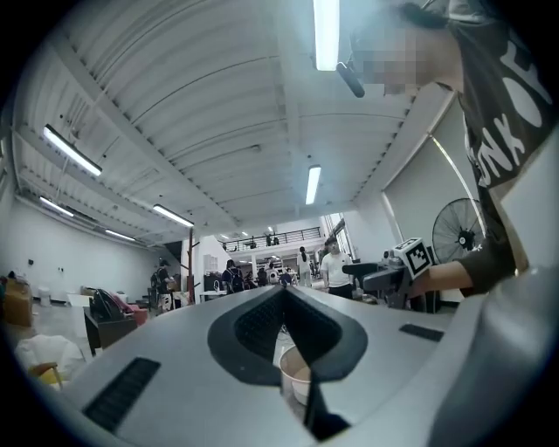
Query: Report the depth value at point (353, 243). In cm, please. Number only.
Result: 461
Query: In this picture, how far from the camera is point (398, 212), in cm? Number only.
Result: 246
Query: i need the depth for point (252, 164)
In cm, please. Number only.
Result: 208
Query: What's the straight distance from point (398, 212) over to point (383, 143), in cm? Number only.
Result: 159
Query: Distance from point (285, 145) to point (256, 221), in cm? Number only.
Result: 273
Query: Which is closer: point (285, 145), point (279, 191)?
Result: point (285, 145)
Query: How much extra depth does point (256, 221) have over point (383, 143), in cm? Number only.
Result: 229
